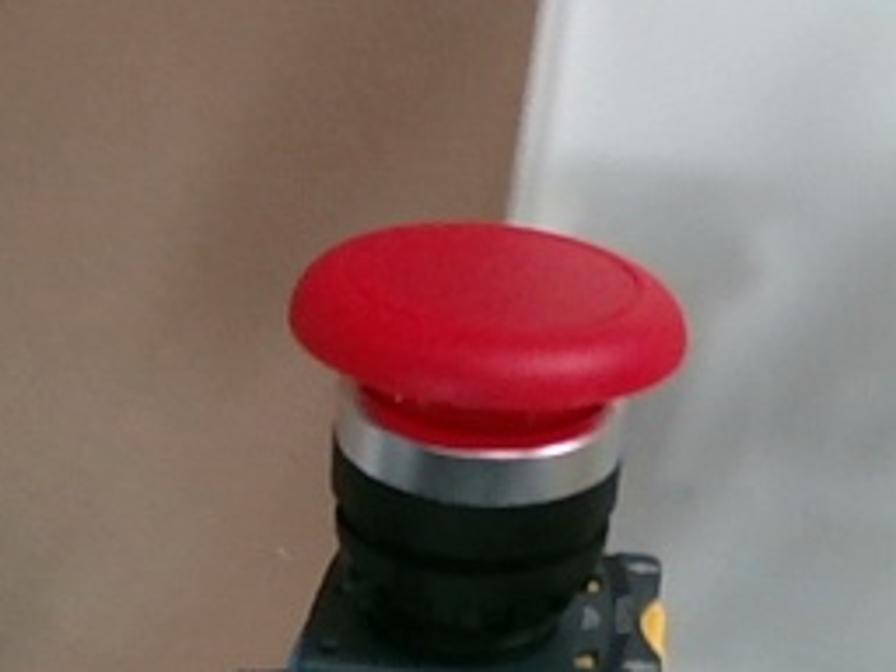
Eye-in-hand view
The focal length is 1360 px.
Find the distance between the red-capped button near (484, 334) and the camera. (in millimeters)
131 mm

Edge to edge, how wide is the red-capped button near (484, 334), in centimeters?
4 cm

